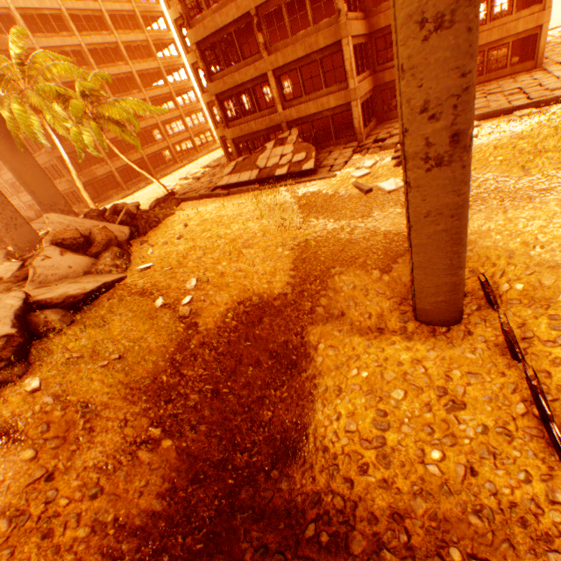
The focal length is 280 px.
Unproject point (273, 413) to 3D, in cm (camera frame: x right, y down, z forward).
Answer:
(-19, 338, 715)

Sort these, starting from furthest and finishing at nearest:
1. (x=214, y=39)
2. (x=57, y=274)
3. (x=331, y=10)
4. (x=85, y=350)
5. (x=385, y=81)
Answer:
(x=331, y=10), (x=385, y=81), (x=214, y=39), (x=57, y=274), (x=85, y=350)

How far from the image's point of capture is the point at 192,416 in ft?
21.6

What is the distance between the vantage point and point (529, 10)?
18.3 metres

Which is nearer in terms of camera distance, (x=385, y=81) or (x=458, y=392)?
(x=458, y=392)

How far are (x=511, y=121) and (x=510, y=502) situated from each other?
1594 cm

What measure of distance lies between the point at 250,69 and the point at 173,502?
22.0 metres

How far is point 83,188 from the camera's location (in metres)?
21.2

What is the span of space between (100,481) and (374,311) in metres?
7.73

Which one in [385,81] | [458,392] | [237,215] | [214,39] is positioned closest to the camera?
[458,392]

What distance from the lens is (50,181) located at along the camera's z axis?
19328 mm

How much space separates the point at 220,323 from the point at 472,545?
682 cm

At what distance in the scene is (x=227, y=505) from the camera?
18.2ft

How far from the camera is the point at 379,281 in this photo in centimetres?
905

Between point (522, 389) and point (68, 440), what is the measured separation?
938 centimetres

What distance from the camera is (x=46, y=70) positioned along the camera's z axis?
1672 cm

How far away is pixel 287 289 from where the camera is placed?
9.16 meters

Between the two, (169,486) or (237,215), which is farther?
(237,215)

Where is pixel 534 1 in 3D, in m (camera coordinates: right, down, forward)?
(18.76, -20.64, 20.73)

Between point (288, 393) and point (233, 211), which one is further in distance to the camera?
point (233, 211)

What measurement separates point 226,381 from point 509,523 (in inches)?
235

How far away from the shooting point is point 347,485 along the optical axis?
5453 millimetres

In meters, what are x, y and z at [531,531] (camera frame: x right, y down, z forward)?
(3.85, 3.85, 4.30)
